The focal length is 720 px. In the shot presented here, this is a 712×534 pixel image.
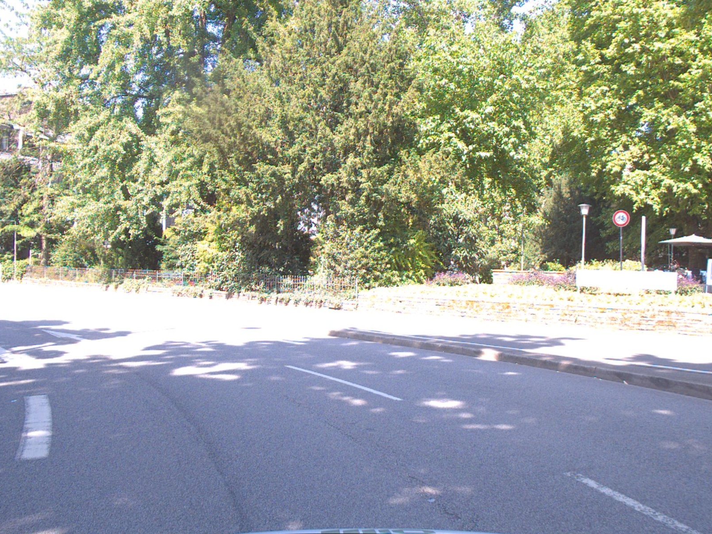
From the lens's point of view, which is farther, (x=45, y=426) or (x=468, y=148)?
(x=468, y=148)

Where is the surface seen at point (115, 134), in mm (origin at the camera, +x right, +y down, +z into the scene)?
(-10141, -5331, 30086)

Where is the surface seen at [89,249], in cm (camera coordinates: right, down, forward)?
(-1442, -91, 3855)

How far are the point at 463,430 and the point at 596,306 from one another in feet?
37.2

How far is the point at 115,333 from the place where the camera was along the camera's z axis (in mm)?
14803

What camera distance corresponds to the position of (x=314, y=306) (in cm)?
2363

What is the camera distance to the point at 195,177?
29.4m

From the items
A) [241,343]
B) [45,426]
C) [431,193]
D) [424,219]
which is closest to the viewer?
[45,426]

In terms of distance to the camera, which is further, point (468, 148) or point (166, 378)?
point (468, 148)

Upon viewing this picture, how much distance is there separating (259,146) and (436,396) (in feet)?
52.9

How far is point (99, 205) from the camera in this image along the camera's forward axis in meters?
32.8

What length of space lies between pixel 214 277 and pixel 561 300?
14872 millimetres

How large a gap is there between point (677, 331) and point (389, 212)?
1035 cm

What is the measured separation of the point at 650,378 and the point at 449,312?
34.2 ft

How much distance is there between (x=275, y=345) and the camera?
43.8ft

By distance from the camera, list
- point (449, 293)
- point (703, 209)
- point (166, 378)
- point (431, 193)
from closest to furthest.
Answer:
point (166, 378), point (449, 293), point (431, 193), point (703, 209)

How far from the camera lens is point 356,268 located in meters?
23.2

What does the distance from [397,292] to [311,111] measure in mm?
6038

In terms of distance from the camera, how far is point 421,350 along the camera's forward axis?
13.0 m

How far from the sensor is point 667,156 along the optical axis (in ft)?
162

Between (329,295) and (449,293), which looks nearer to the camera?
(449,293)

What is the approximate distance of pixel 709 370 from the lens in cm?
974

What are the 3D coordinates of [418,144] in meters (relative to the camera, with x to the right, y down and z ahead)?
(2.41, -4.51, 27.83)
